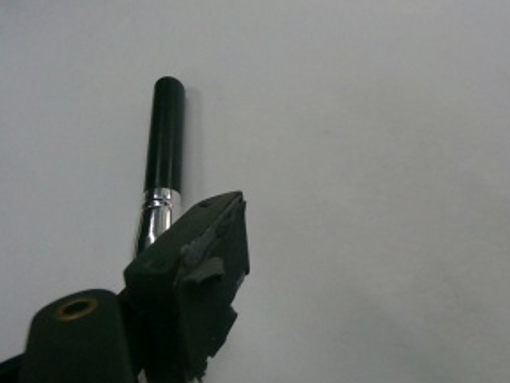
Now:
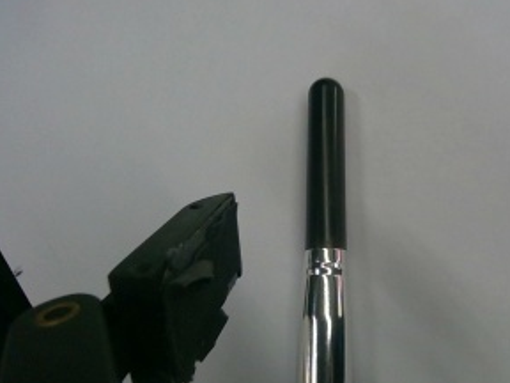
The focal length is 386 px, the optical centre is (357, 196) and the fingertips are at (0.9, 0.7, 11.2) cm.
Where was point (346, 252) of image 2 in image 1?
[179, 193]
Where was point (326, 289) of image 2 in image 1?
[156, 217]
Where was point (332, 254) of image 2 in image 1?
[161, 192]
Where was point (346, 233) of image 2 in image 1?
[180, 181]
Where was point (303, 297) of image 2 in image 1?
[139, 228]
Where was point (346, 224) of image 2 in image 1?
[179, 173]
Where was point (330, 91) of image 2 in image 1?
[170, 87]
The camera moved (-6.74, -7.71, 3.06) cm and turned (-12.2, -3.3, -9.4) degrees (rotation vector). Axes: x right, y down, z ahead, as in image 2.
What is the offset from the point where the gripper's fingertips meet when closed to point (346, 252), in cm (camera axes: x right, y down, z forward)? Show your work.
Same point in image 1: (179, 193)
Lens distortion: small
Without the rotation = (179, 193) rotated by (12.2, 3.3, 9.4) degrees = (210, 83)
Disparity in y = 83 − 252 = -169 px
Pixels from centre = 83 − 196 = -113 px
Depth = (focal length × move down − pixels from centre × move ahead) / disparity = (386 × (-7.71) − (-113) × 3.06) / (-169) = (-2976.06 − (-345.78)) / (-169) = -2630.28 / (-169) = 15.6 cm
Right of the camera = (x − centre x) × depth / focal length = (346 − 357) × 15.6 / 386 = -0.4 cm
Down from the camera = (y − centre y) × depth / focal length = (252 − 196) × 15.6 / 386 = 2.3 cm
From the fingertips = (right, down, depth) − fingertips = (-0.4, 2.3, 15.6) − (0.9, 0.7, 11.2) = (-1.3, 1.6, 4.4) cm
Between the fingers? no
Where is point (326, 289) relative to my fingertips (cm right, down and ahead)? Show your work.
Same point in image 1: (156, 217)
Lens distortion: small
Without the rotation = (156, 217) rotated by (12.2, 3.3, 9.4) degrees = (186, 104)
Disparity in y = 104 − 289 = -185 px
Pixels from centre = 104 − 196 = -92 px
Depth = (focal length × move down − pixels from centre × move ahead) / disparity = (386 × (-7.71) − (-92) × 3.06) / (-185) = (-2976.06 − (-281.52)) / (-185) = -2694.54 / (-185) = 14.6 cm
Right of the camera = (x − centre x) × depth / focal length = (326 − 357) × 14.6 / 386 = -1.2 cm
Down from the camera = (y − centre y) × depth / focal length = (289 − 196) × 14.6 / 386 = 3.5 cm
From the fingertips = (right, down, depth) − fingertips = (-1.2, 3.5, 14.6) − (0.9, 0.7, 11.2) = (-2.1, 2.8, 3.4) cm
Between the fingers? no
